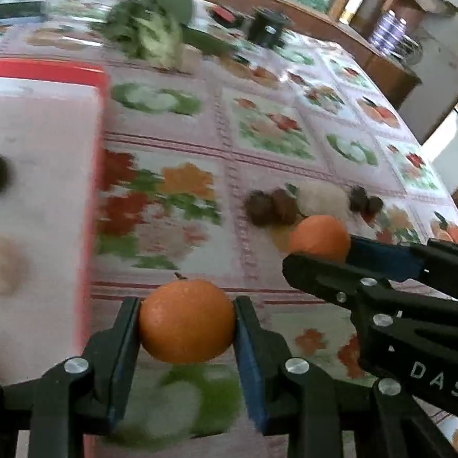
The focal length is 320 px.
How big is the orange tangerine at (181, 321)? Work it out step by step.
True size ≈ 3.3 cm
Edge pixels: (139, 321), (235, 321)
Size in the image = 235 - 139 = 96 px
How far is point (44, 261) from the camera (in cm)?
16.0
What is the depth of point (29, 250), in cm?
16.1
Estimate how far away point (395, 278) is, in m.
0.138
